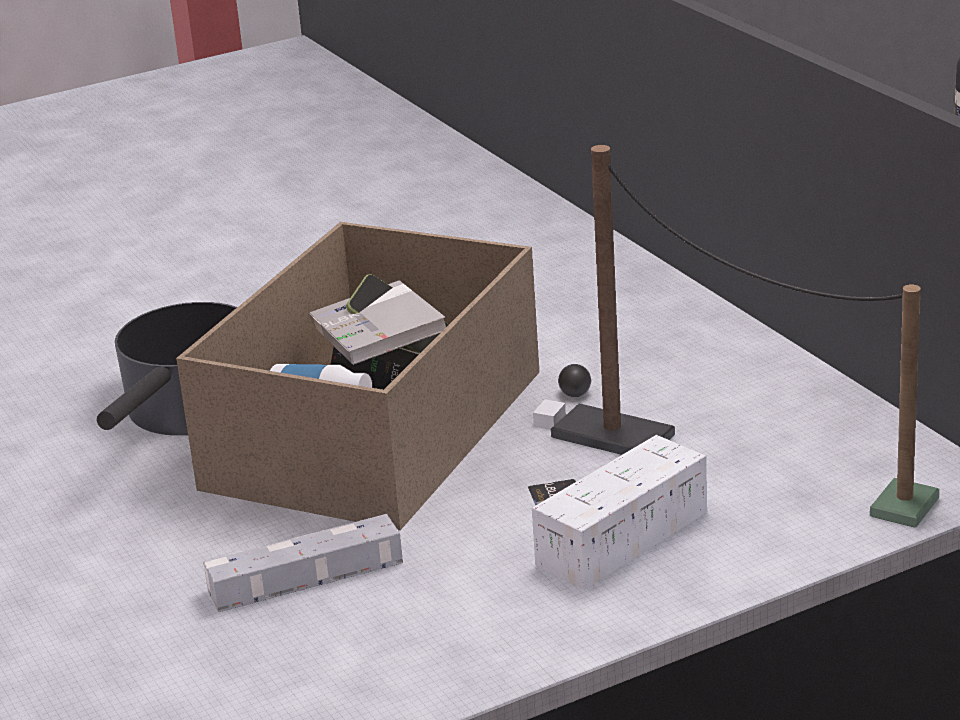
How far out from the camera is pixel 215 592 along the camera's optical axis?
83.72 inches

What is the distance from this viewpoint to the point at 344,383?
2201mm

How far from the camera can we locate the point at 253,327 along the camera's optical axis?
2.410 meters

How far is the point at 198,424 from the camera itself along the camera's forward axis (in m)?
2.311

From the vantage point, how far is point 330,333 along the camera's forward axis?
2.402 meters

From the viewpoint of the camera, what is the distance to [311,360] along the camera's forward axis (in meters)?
2.550

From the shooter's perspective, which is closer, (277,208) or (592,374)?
(592,374)

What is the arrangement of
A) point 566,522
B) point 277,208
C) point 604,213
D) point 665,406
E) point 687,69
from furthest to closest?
point 277,208 > point 687,69 > point 665,406 > point 604,213 > point 566,522

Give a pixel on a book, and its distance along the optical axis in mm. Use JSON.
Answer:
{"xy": [378, 324], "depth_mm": 2387}

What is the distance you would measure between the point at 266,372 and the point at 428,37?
118.1cm

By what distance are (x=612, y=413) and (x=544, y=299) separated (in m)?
0.390

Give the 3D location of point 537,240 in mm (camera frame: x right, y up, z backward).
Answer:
(80, 167, -2900)

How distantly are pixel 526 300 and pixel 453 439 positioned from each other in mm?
227

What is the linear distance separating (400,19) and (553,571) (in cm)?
144.5

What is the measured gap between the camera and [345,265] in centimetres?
259.5

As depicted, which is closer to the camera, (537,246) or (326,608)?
(326,608)

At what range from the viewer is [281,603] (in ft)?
7.040

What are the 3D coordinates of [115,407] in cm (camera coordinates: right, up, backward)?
(-40.2, -5.2, -229.2)
